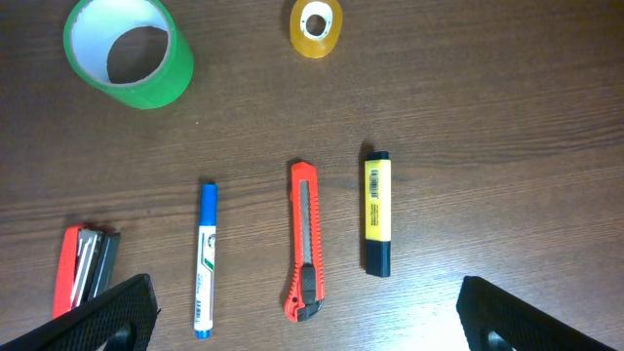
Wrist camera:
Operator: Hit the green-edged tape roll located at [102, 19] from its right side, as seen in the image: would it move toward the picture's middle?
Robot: No.
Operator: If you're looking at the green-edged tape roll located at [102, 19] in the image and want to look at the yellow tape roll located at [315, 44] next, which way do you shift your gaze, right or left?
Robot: Right.
